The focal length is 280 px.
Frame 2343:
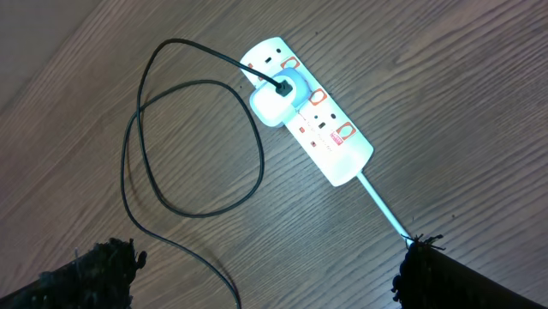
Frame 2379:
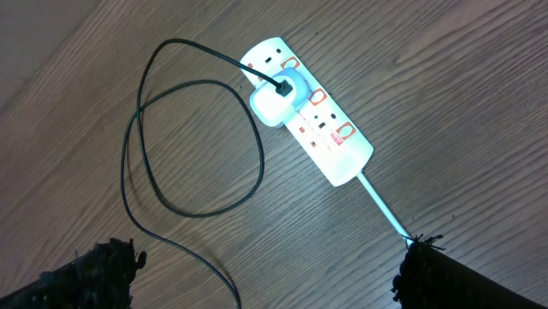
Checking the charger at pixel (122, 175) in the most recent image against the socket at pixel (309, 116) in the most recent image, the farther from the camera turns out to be the charger.
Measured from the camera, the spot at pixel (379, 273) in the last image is 34.3 centimetres away.
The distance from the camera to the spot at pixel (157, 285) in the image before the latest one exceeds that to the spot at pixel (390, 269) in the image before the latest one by 8.7 centimetres.
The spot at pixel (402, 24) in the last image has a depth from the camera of 33.5 centimetres.
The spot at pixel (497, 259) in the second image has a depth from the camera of 31.0 centimetres.
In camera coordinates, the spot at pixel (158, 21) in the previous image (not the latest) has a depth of 42.5 centimetres.
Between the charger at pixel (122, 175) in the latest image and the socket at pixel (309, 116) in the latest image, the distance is 29.9 centimetres.
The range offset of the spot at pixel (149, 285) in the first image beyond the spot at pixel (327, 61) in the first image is 7.2 centimetres.
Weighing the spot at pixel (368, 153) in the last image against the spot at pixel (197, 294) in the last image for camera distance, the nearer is the spot at pixel (368, 153) in the last image.
